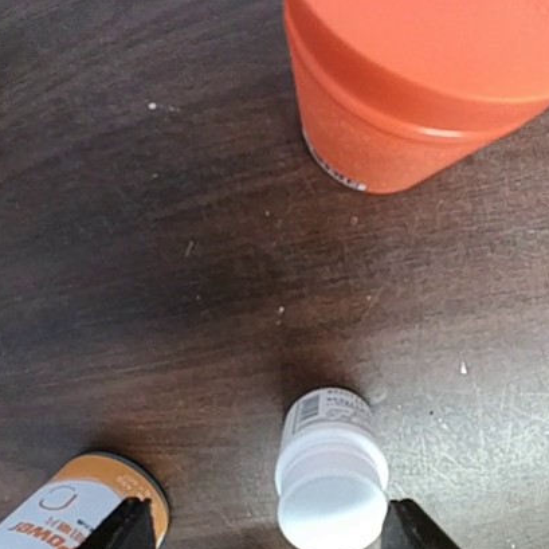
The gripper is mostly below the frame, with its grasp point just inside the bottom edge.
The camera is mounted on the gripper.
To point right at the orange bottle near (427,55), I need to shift 0.019 meters right and 0.093 meters up.
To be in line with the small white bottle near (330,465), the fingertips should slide 0.015 meters right.
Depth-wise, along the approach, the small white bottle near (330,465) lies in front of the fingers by 0.017 meters.
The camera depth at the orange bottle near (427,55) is 0.047 meters.
